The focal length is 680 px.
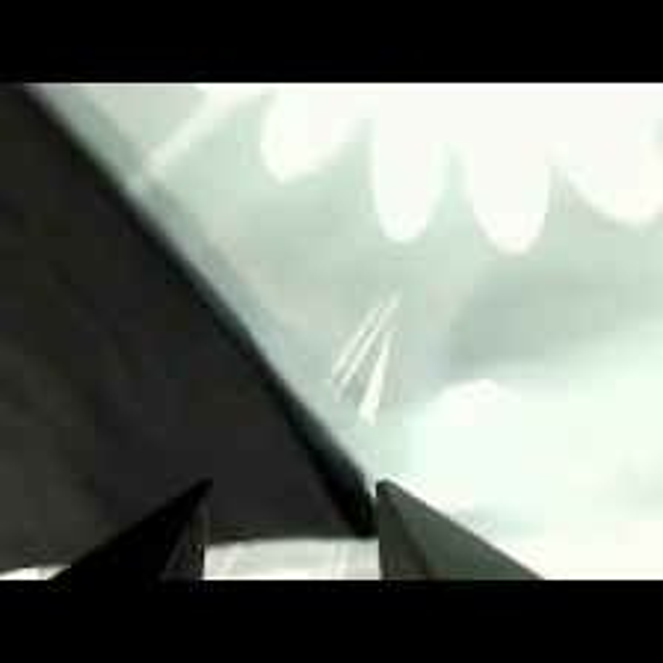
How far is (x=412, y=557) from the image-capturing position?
6.22 inches

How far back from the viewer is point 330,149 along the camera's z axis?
154 millimetres

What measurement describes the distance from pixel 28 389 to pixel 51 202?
0.341ft

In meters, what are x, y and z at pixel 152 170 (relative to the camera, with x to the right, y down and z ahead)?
(-0.036, -0.053, 0.180)

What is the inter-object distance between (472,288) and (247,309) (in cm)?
6.7

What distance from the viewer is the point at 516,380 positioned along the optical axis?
17.5 cm

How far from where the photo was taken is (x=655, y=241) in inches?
5.41

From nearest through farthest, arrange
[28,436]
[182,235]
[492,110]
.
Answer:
[492,110] < [182,235] < [28,436]

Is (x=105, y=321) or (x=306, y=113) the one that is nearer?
(x=306, y=113)

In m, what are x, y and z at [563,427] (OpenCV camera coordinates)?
(0.072, 0.016, 0.178)

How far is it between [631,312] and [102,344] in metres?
0.169

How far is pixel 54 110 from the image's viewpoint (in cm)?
18.1

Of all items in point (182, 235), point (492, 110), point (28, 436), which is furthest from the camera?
point (28, 436)

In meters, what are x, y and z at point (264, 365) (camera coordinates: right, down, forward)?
(-0.007, -0.001, 0.212)

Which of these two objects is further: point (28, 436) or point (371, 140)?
point (28, 436)

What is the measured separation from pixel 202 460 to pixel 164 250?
96 millimetres

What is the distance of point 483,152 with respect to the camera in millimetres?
140

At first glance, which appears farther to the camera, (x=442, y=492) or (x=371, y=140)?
(x=442, y=492)

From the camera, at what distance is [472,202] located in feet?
0.486

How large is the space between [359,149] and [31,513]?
283mm

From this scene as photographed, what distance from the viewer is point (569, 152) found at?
0.133m

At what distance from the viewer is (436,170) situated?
5.77 inches

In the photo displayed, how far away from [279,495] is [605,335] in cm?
13.8
